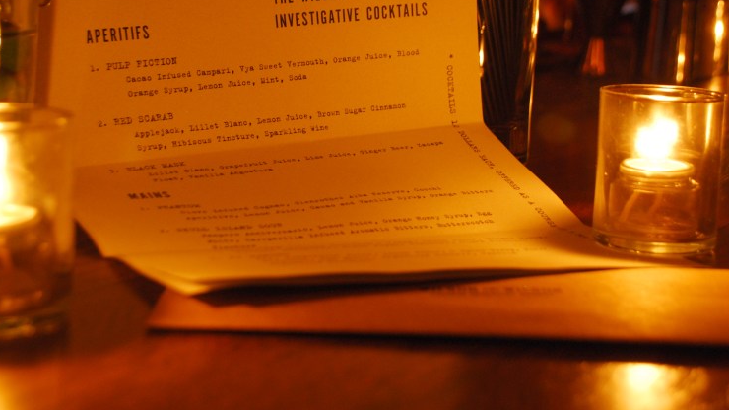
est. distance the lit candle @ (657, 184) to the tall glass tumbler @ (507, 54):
17.3cm
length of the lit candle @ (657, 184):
4.9cm
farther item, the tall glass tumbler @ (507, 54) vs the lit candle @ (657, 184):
the tall glass tumbler
